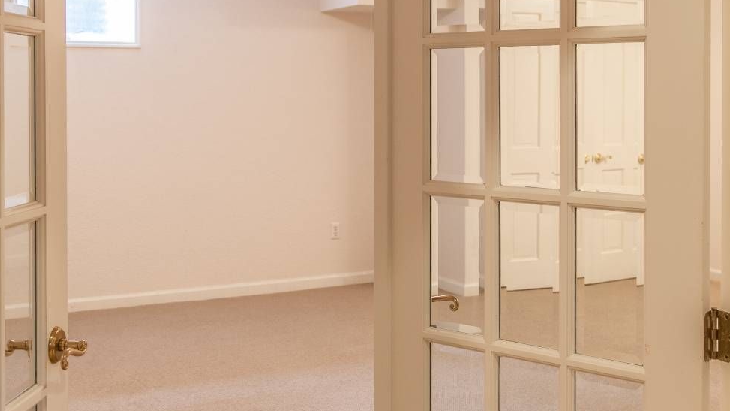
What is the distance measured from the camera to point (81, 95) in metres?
6.45

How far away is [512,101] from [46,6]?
92cm

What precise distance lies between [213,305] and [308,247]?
0.91 meters

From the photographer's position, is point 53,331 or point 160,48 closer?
point 53,331

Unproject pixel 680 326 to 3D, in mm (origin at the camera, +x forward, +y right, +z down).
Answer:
(1759, 560, 213)

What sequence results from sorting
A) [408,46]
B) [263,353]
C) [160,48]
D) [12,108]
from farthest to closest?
[160,48] → [263,353] → [408,46] → [12,108]

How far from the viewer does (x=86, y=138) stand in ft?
21.3

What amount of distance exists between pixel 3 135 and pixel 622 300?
115 centimetres

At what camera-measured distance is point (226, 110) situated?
22.8 ft

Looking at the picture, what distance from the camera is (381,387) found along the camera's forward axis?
2.26 meters

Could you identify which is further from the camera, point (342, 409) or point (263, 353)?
point (263, 353)

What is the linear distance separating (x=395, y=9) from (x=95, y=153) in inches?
187

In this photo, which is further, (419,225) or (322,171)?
(322,171)

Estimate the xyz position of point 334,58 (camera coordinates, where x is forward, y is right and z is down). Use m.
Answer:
(7.31, -0.22, -1.10)

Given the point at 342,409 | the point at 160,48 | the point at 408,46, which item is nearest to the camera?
the point at 408,46

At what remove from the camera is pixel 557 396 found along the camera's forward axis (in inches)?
77.8

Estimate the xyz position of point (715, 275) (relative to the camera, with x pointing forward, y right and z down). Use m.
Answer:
(5.38, 1.91, 0.38)

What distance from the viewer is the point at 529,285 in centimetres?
203

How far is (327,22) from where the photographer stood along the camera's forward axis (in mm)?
7256

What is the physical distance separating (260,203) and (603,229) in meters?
5.36

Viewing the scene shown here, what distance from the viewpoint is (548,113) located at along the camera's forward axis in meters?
1.95

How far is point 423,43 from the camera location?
6.94 ft

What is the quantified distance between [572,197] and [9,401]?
109 cm
